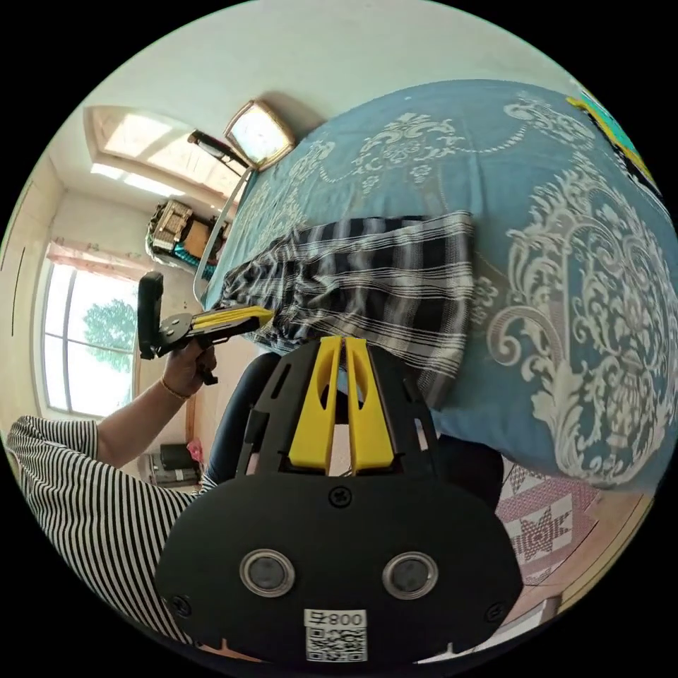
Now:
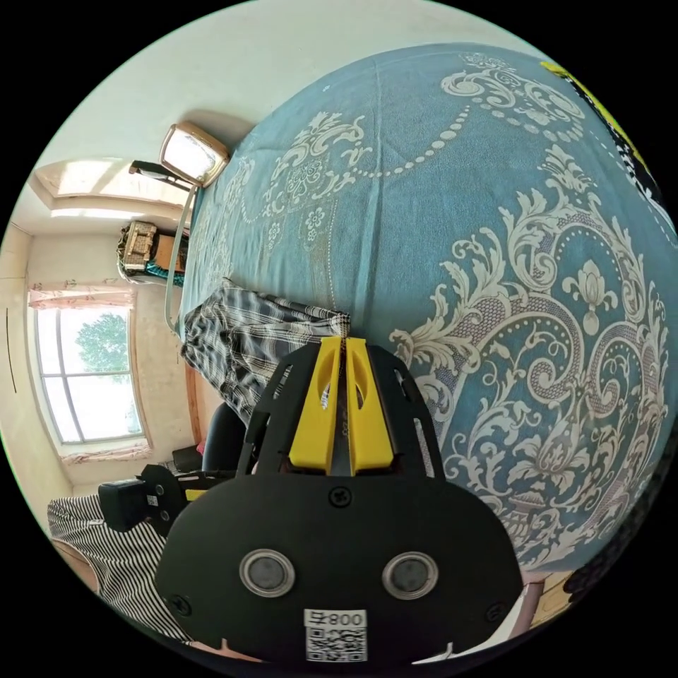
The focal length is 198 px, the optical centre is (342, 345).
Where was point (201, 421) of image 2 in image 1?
[196, 420]
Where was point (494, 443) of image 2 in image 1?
[600, 306]
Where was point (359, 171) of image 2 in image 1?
[457, 148]
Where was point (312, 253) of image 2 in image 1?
[422, 189]
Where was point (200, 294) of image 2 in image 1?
[248, 254]
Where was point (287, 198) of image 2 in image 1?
[384, 161]
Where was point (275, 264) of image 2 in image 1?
[374, 201]
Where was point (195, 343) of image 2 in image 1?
[234, 298]
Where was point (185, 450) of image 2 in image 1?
[174, 447]
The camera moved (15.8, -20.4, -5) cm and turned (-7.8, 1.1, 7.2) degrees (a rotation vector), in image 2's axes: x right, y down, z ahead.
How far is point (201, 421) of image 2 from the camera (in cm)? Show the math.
Match in image 1: (196, 420)
Lens distortion: too large to triangulate
Depth by eye ≈ 323.7 cm
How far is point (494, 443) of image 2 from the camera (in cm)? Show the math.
Match in image 1: (600, 306)
Lens distortion: too large to triangulate
Depth by eye ≈ 15.3 cm
